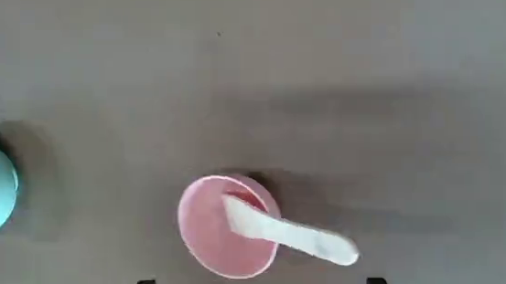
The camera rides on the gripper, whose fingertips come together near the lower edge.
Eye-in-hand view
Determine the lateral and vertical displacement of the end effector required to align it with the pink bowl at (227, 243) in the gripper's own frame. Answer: Left: 2.4 in and down: 3.1 in.
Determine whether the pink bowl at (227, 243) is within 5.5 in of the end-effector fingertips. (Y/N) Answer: N.
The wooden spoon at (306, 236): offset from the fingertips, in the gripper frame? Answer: Right: 1.1 in, down: 1.3 in and forward: 6.0 in.
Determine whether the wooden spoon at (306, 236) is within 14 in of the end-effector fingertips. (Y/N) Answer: Y.
